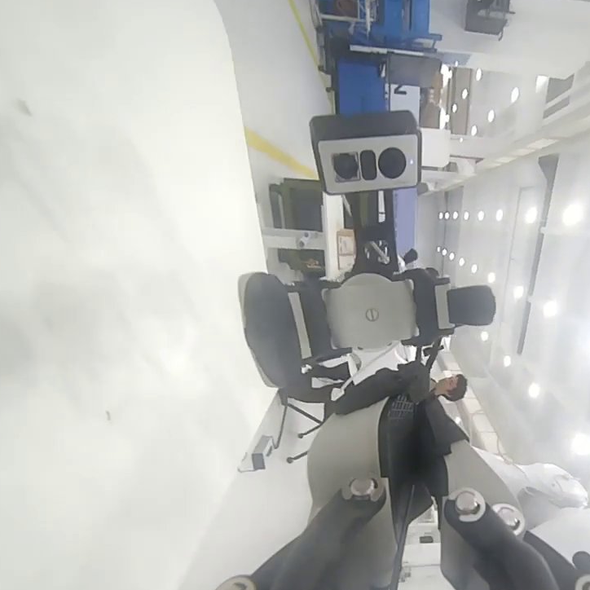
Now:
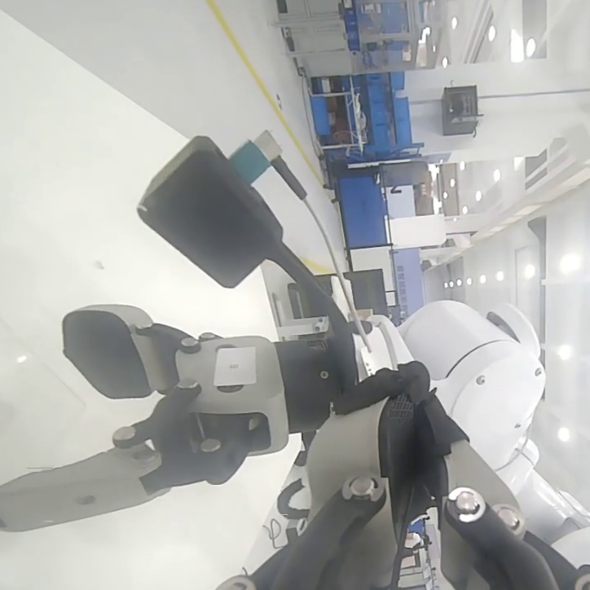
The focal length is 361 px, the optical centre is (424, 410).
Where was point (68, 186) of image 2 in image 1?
out of view
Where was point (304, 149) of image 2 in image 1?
[300, 14]
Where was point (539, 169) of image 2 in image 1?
[561, 96]
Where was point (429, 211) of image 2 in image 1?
[435, 124]
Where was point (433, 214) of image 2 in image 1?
[438, 129]
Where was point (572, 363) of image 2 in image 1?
[555, 320]
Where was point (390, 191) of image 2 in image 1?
[394, 91]
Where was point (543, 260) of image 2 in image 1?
[547, 205]
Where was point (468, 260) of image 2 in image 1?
[468, 190]
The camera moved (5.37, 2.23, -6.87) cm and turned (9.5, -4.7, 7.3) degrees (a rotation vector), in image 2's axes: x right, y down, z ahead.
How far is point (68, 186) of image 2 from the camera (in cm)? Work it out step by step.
In image 1: out of view, so can't triangulate
Depth by eye ~ 32.3 cm
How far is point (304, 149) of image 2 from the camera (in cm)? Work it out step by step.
In image 1: (300, 14)
Lens distortion: small
Corrected for the turn = (300, 14) rotated by (-9.5, 4.7, -7.3) degrees = (309, 147)
Shift in x = 309 - 304 = 5 px, too small to triangulate
Depth by eye ~ 442.5 cm
